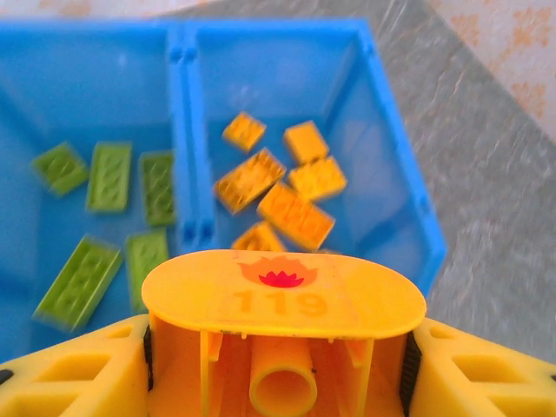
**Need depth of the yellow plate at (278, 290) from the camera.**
~80 mm

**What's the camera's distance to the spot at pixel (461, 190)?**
~369 mm

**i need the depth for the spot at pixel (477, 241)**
~348 mm

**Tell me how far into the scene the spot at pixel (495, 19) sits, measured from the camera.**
~471 mm

